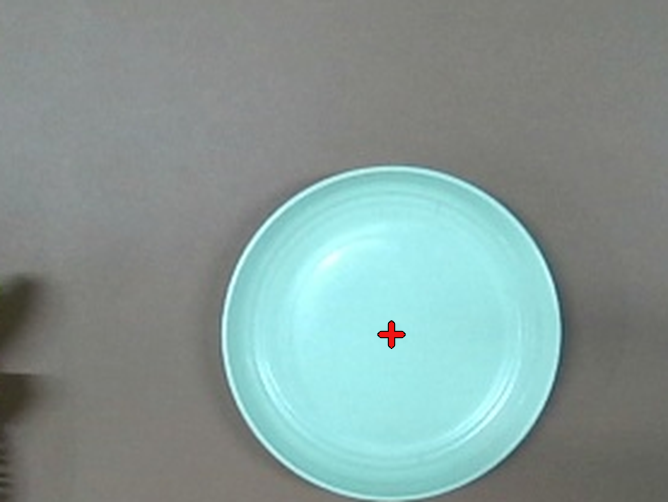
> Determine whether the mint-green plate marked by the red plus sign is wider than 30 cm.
nope
